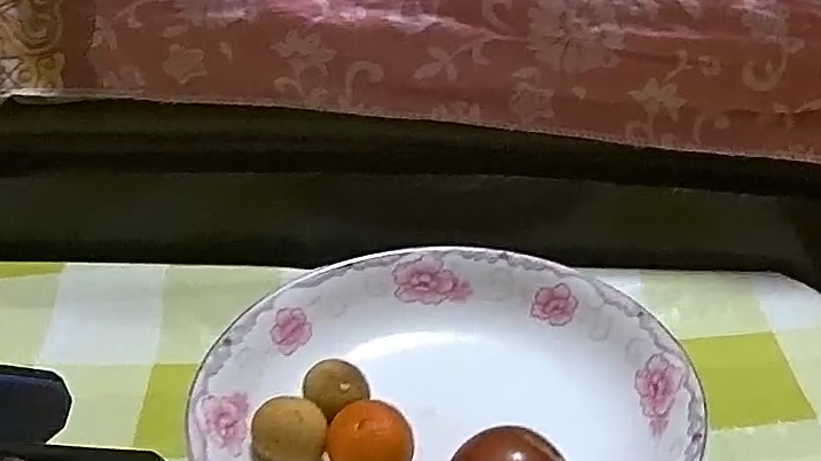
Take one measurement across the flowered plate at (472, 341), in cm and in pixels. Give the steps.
Physical size ≈ 17.6 cm
Edges: (187, 430), (706, 430)
Apparent size = 706 - 187 = 519 px
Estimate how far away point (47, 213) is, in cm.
39.6
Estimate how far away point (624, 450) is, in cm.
30.1
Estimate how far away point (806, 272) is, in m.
0.40
